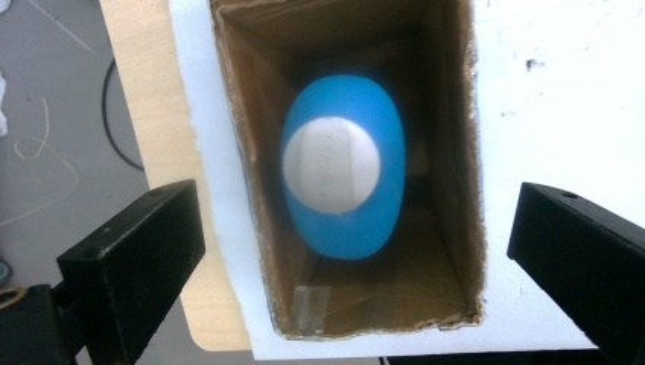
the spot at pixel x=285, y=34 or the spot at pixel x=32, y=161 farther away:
spot at pixel x=32, y=161
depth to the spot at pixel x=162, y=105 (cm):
34.8
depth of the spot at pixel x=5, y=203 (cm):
124.0
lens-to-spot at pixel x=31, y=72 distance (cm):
111.3
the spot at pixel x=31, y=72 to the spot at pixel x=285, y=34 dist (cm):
137.4
